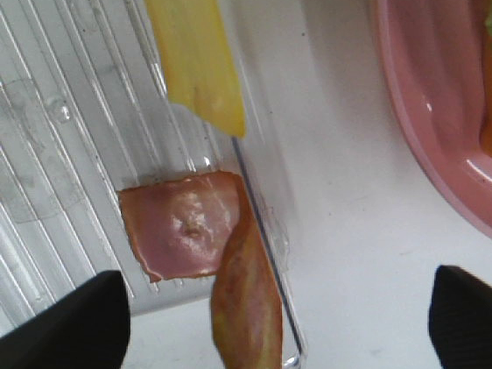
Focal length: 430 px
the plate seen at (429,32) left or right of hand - Right
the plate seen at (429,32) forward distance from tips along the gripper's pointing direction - 6 centimetres
